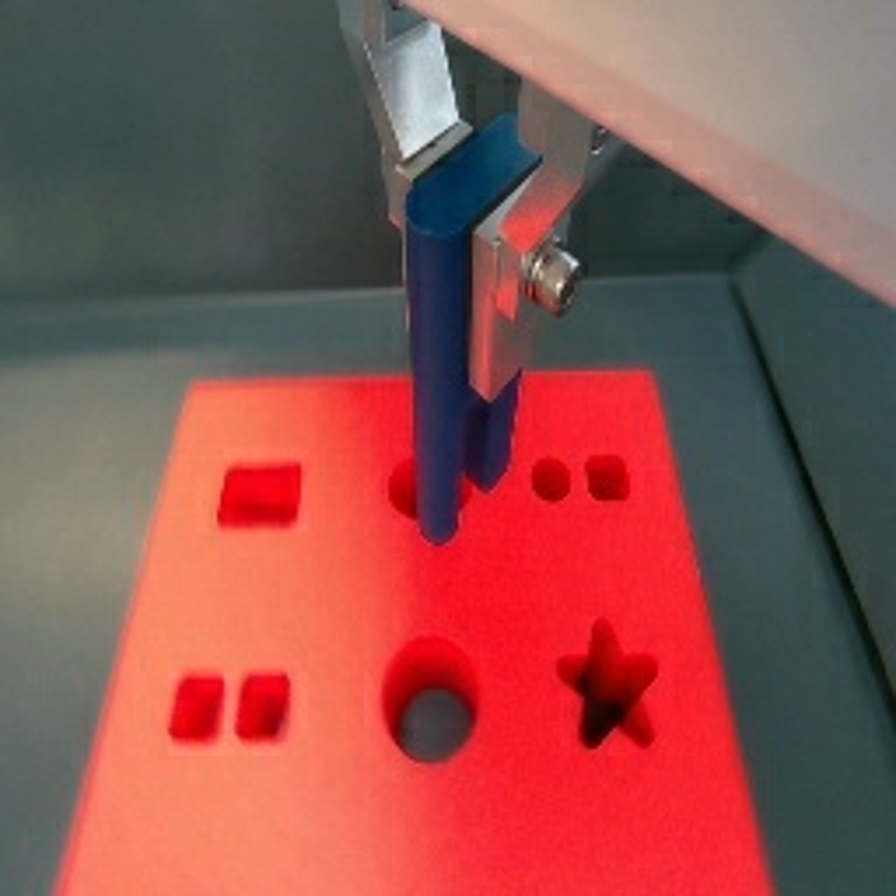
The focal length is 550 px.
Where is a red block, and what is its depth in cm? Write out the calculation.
Location: (568, 617)
Opposite edges: (127, 633), (712, 633)
Span in pixels = 712 - 127 = 585 px
True span ≈ 22.8 cm
Distance = focal length × true span / span in pixels = 550 × 22.8 / 585 = 21.4 cm
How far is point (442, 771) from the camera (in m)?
0.189
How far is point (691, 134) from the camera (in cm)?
6.8
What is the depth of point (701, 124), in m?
0.067
